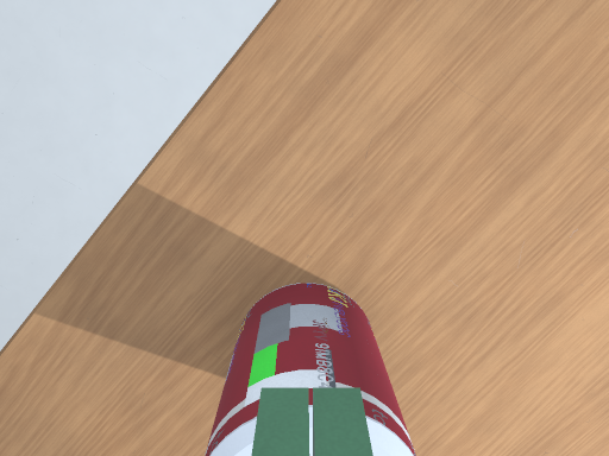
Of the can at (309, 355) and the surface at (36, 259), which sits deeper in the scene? The surface at (36, 259)
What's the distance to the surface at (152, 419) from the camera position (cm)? About 25.4cm
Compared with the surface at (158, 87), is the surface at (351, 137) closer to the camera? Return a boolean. True
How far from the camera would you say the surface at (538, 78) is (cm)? About 21.1cm
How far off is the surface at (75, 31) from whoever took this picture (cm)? About 99.3cm
